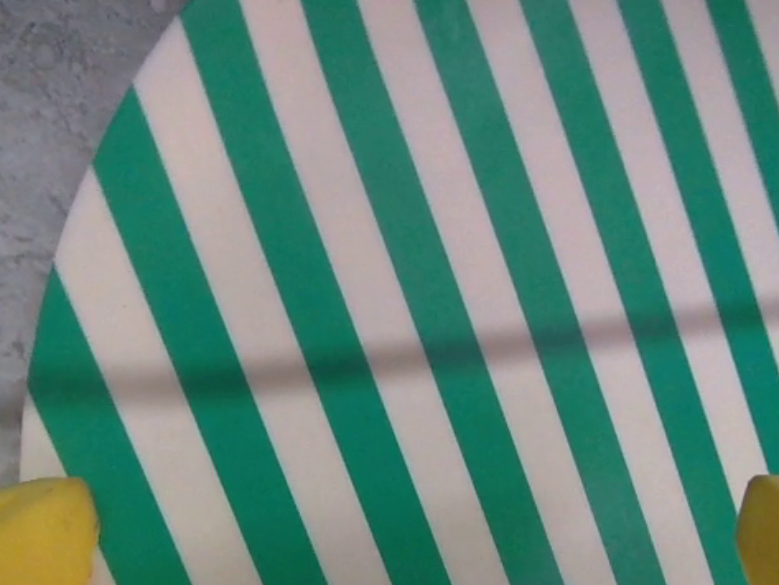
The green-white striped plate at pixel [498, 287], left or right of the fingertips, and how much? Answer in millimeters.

right by 15 mm

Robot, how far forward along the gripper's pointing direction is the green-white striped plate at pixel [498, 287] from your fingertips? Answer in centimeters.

about 4 cm

